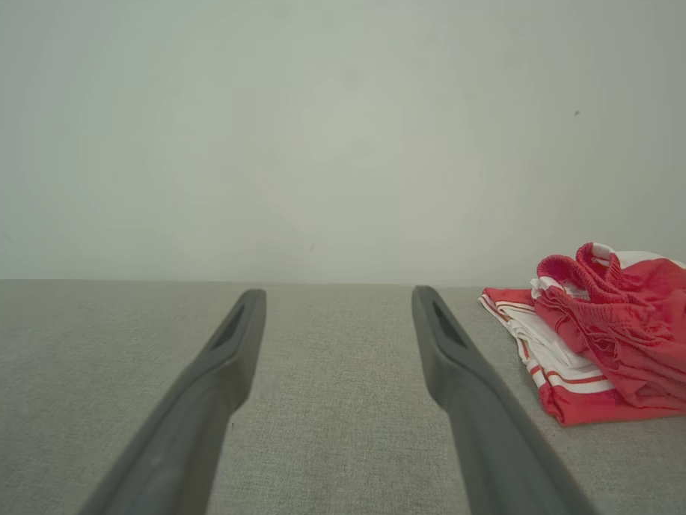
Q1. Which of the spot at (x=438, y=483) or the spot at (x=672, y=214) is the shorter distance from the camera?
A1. the spot at (x=438, y=483)

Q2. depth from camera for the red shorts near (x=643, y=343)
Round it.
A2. 0.23 m

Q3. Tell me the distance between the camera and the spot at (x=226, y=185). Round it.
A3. 0.62 m

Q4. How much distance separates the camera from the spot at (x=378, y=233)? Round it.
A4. 0.62 m

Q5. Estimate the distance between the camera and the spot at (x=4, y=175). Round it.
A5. 0.65 m

